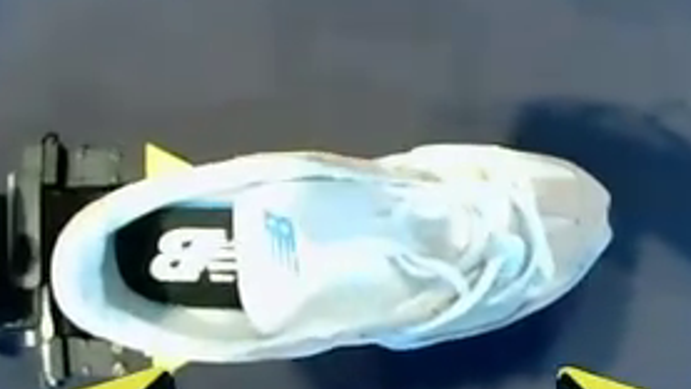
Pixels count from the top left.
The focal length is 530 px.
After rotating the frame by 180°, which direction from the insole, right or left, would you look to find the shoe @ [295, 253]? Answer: left
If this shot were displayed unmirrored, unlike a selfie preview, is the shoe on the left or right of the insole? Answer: right
